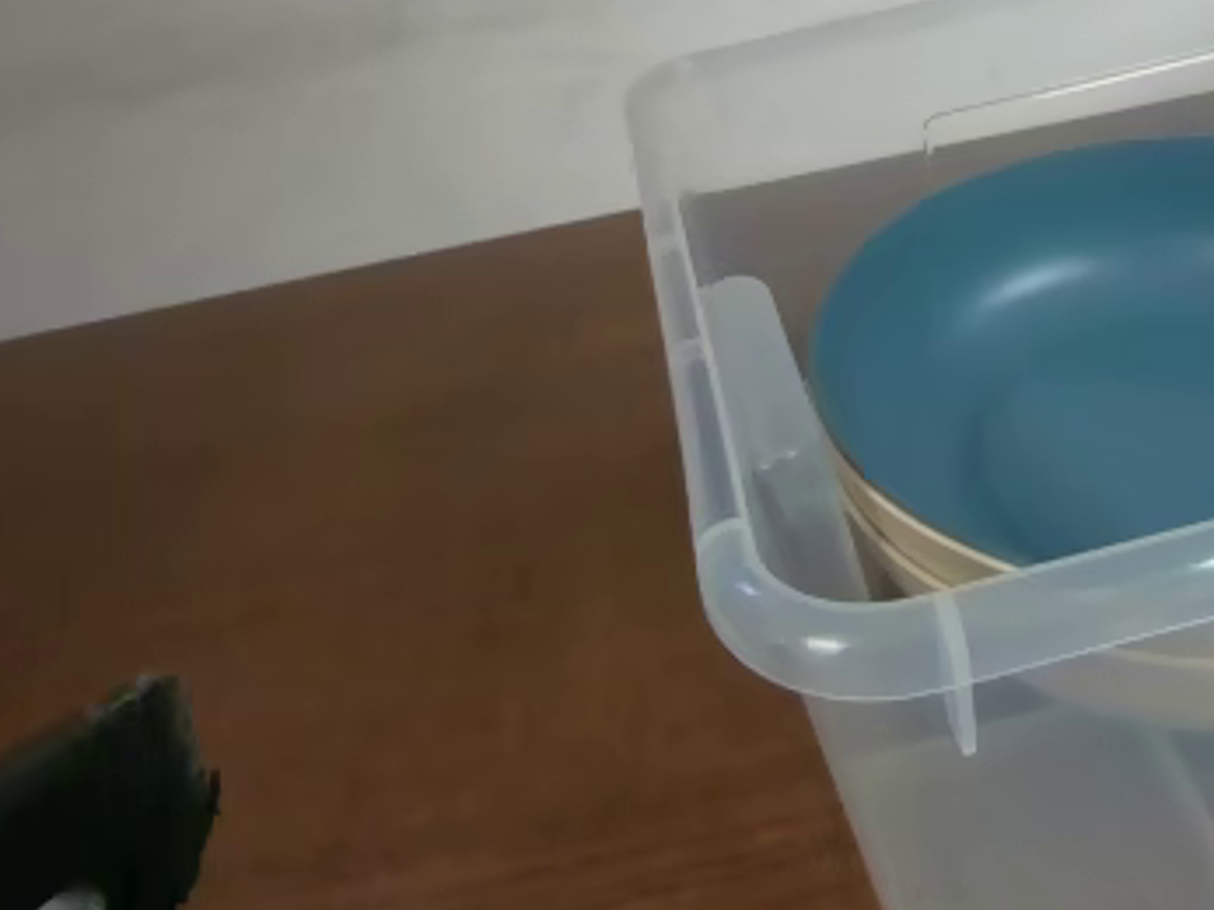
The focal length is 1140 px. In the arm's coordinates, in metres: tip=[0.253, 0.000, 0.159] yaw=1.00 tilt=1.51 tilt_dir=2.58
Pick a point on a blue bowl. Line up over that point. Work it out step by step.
Blue bowl: at (1166, 330)
Where the gripper would land: below the picture
Offset right in the picture ≈ 0.113 m
Offset up in the picture ≈ 0.257 m
Picture right, in the arm's axes = (cos(yaw), sin(yaw)) = (cos(1.00), sin(1.00)) = (0.540, 0.841)
Picture up, in the arm's axes = (-sin(yaw), cos(yaw)) = (-0.841, 0.540)
Move = offset right × picture right + offset up × picture up = 0.113 × (0.540, 0.841) + 0.257 × (-0.841, 0.540) = (-0.155, 0.234) m
New position = tip + move = (0.253, 0.000) + (-0.155, 0.234) = (0.098, 0.234) m
Length of the move = √((-0.155)² + 0.234²) = 0.281 m
Already lined up (within 0.02 m)? 0.281 ≥ 0.02, so no
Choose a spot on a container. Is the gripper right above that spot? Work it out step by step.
Container: at (1068, 820)
Where the gripper would land: below the picture
Offset right in the picture ≈ 0.043 m
Offset up in the picture ≈ 0.103 m
Picture right, in the arm's axes = (cos(yaw), sin(yaw)) = (cos(1.00), sin(1.00)) = (0.540, 0.841)
Picture up, in the arm's axes = (-sin(yaw), cos(yaw)) = (-0.841, 0.540)
Move = offset right × picture right + offset up × picture up = 0.043 × (0.540, 0.841) + 0.103 × (-0.841, 0.540) = (-0.063, 0.092) m
New position = tip + move = (0.253, 0.000) + (-0.063, 0.092) = (0.190, 0.092) m
Length of the move = √((-0.063)² + 0.092²) = 0.112 m
Lined up (within 0.02 m)? 0.112 ≥ 0.02, so no
